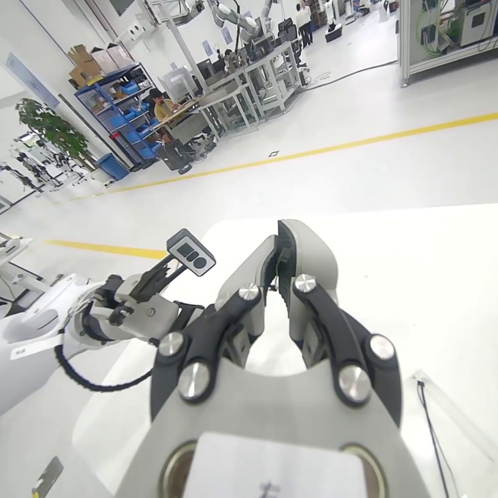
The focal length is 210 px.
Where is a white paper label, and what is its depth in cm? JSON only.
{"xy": [230, 466], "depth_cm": 4.2}
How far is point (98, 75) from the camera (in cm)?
375.7
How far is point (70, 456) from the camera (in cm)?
105.8
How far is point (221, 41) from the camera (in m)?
3.831
